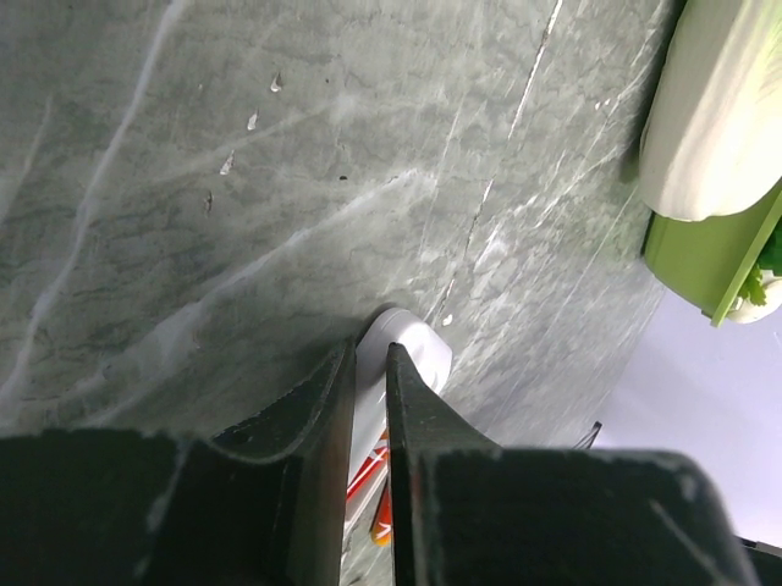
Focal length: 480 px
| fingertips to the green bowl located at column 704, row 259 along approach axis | 17 cm. |
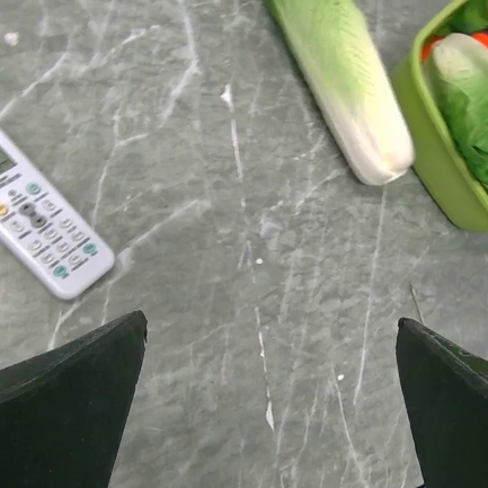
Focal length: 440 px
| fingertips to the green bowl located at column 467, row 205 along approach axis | 32 cm. |
